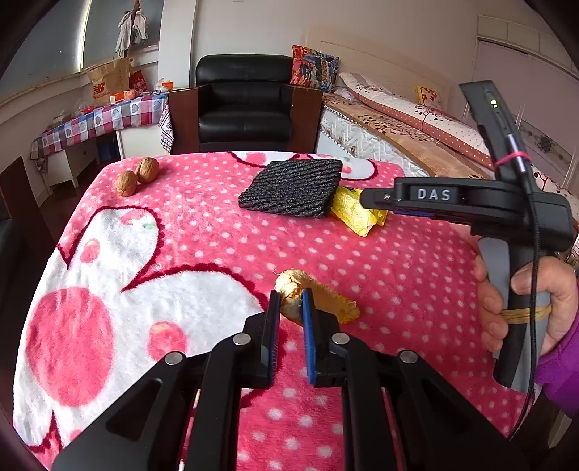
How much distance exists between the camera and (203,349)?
0.398ft

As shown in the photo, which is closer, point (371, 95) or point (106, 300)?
point (106, 300)

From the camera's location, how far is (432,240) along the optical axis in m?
0.24

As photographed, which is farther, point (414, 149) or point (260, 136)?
point (260, 136)

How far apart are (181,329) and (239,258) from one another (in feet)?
0.25

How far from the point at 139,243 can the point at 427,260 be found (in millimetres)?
296

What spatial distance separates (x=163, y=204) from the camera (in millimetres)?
224

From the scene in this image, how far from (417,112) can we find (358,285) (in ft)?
3.38

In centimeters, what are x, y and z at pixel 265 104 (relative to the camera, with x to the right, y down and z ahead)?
(-18.5, -98.1, 140.7)

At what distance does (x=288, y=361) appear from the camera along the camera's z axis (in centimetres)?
12.4

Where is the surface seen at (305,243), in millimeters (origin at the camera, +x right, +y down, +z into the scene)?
(14, 4, 209)

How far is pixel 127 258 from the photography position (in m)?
0.16

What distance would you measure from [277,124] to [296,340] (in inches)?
50.87

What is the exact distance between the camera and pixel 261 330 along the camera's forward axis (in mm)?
89

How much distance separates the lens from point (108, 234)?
174 mm

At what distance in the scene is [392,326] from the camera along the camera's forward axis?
14.9 cm

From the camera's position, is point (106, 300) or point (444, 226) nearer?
point (106, 300)

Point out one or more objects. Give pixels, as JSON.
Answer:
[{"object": "crumpled tan wrapper", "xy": [318, 300]}]
